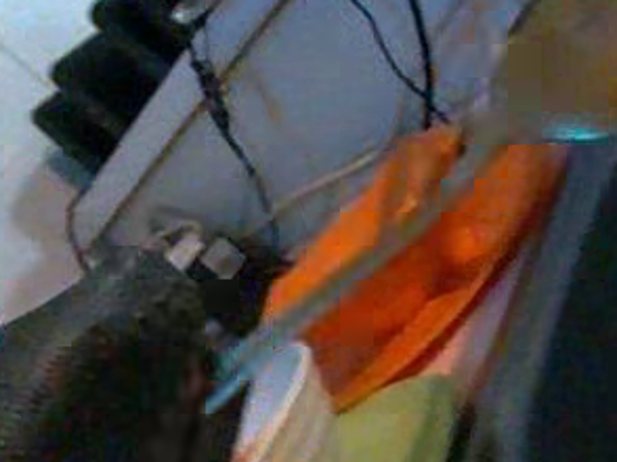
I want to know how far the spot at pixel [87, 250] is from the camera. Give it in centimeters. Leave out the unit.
99.2
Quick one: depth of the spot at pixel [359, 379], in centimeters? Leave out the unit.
49.6
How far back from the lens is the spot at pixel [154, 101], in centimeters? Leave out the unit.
80.2
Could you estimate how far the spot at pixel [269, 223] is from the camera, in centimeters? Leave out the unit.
85.7
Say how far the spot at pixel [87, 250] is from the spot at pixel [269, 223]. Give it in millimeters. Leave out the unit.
254
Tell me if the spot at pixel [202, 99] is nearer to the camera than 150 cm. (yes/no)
yes
